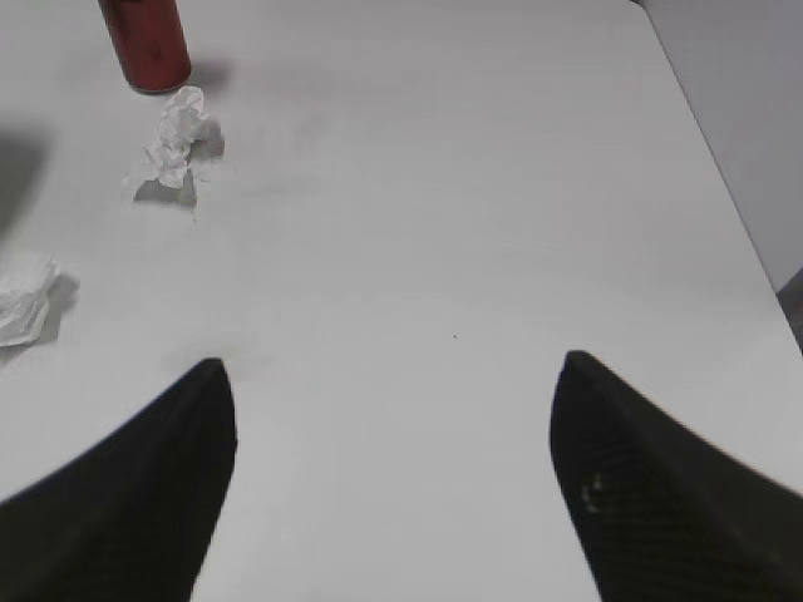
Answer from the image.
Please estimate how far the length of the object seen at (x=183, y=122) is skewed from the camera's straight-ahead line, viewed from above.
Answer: around 4 deg
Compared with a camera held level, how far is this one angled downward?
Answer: around 55 deg
